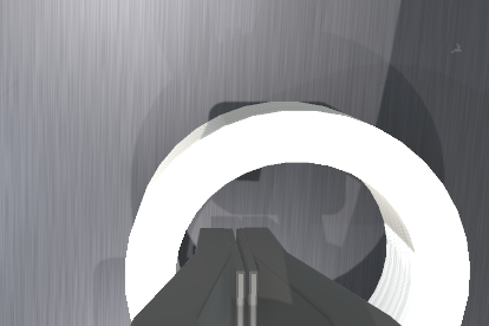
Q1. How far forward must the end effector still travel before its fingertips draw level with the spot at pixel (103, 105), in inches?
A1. 1.2 inches.

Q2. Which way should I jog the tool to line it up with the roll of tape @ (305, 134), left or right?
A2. Right.

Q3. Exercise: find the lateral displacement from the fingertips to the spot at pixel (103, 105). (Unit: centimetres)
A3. Left by 4.4 centimetres.

